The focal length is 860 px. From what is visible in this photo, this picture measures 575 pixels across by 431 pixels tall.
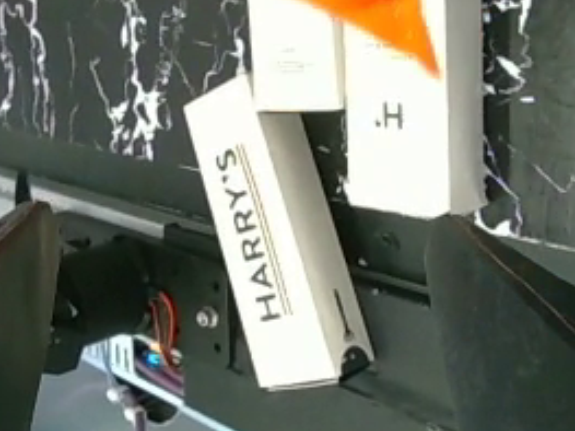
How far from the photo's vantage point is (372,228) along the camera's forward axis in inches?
18.33

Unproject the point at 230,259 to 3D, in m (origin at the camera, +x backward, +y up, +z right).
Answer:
(-0.485, -0.024, -0.032)

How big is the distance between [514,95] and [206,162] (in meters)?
0.180

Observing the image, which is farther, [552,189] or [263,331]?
[263,331]

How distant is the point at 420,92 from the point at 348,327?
14.1 cm

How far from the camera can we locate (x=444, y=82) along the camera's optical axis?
368 mm

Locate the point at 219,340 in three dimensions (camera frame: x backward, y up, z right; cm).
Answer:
(-54.8, -7.7, -4.3)

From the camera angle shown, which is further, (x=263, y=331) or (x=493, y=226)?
(x=263, y=331)

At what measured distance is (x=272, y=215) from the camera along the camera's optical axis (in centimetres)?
45.7

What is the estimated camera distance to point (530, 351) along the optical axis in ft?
0.326

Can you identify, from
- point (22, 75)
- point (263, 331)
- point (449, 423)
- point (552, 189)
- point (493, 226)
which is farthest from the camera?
point (22, 75)

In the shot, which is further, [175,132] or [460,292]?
[175,132]

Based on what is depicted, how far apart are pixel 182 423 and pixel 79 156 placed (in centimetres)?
20.9

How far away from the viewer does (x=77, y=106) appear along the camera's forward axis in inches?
24.71

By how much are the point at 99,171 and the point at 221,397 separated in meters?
0.188

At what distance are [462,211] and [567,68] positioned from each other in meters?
0.076

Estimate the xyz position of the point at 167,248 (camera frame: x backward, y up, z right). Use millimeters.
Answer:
(-568, -21, -80)

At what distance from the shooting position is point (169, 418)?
61.2cm

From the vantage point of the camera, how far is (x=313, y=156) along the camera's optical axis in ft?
1.551

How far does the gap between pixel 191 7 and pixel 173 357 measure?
9.32 inches

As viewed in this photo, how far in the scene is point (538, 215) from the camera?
1.274 ft

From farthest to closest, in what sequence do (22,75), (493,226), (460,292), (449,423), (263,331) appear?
1. (22,75)
2. (263,331)
3. (449,423)
4. (493,226)
5. (460,292)

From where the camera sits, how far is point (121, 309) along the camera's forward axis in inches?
22.17
